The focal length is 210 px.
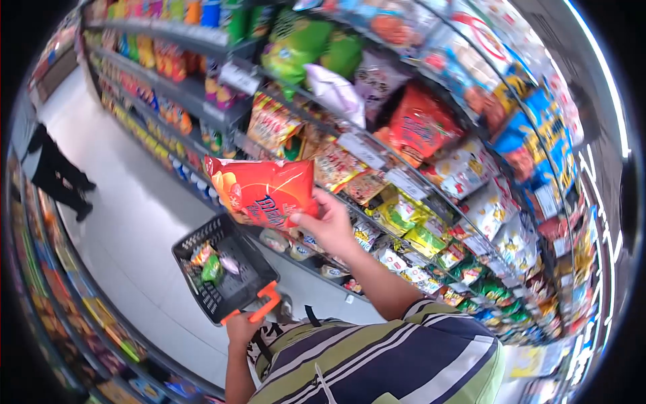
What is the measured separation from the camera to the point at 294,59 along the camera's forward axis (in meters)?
0.377

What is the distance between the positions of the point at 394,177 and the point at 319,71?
262 mm

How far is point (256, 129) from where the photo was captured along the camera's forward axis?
0.555 meters

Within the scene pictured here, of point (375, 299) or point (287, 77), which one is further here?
point (287, 77)

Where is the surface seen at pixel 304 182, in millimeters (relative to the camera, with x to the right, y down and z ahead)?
(-25, -29, 292)

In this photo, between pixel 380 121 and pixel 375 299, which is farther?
pixel 380 121

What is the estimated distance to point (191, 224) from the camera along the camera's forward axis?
1.163m

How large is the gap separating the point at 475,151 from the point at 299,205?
456 millimetres

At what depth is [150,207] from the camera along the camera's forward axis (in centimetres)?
104.9

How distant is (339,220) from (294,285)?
1.155m

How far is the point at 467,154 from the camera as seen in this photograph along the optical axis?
0.425 meters

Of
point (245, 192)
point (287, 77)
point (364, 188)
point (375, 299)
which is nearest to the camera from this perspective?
point (245, 192)

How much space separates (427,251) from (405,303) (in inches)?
14.39

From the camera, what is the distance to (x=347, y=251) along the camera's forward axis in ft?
1.157

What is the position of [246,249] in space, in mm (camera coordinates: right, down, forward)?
(-519, 312, 1330)

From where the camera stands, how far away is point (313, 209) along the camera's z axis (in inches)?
13.98

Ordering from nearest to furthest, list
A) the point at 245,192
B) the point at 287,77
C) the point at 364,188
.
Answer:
the point at 245,192, the point at 287,77, the point at 364,188

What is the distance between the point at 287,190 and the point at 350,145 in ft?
0.603

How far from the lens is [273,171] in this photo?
0.290 metres

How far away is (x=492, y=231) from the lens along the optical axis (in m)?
0.432

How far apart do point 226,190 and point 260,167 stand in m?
0.066

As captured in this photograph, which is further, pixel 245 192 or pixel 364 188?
pixel 364 188

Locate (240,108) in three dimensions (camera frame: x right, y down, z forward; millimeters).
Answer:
(-285, -331, 631)
